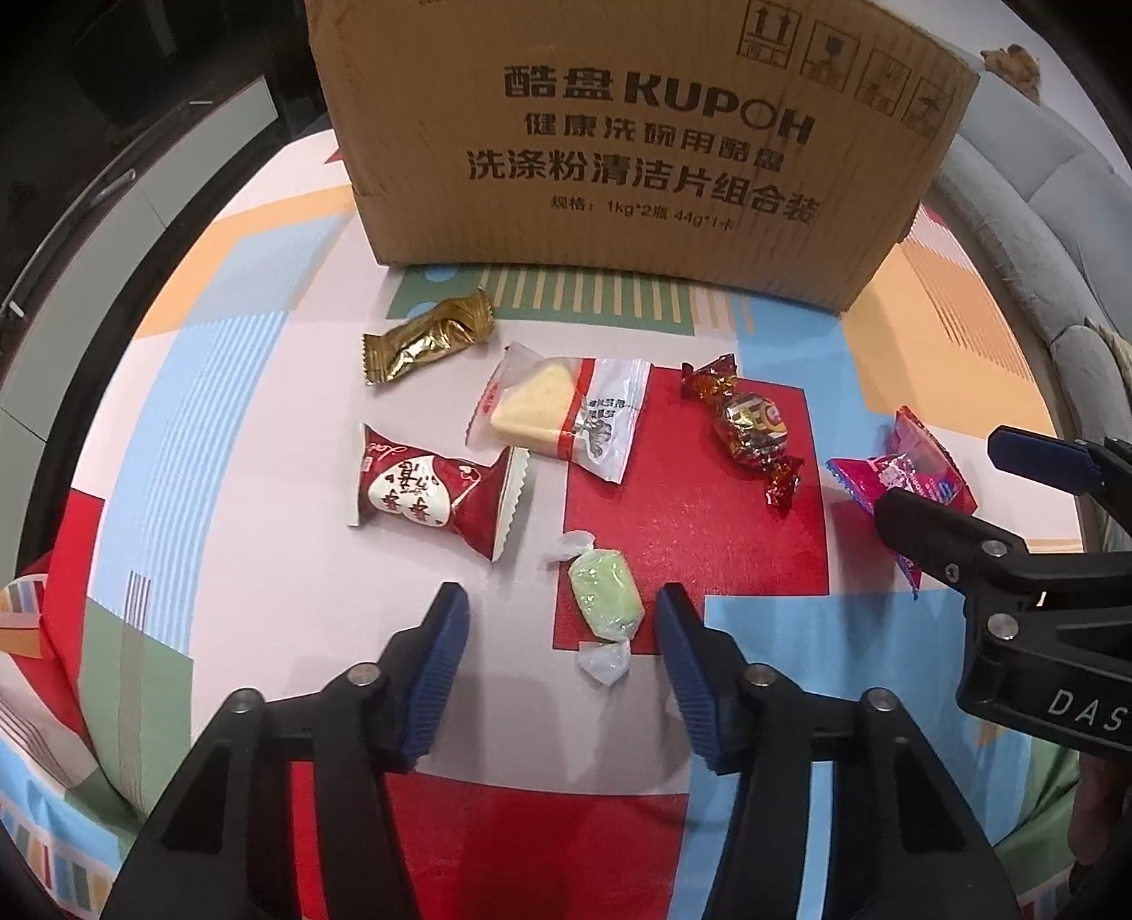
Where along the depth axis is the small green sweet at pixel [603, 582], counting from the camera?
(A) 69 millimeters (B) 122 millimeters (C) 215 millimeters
B
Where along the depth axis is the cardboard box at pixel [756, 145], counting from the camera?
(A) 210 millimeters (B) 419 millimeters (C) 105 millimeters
C
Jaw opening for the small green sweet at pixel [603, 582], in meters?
0.017 meters
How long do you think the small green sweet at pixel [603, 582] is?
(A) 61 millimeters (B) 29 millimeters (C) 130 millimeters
B
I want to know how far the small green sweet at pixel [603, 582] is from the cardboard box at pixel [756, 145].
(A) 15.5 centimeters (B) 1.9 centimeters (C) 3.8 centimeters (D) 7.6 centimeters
A
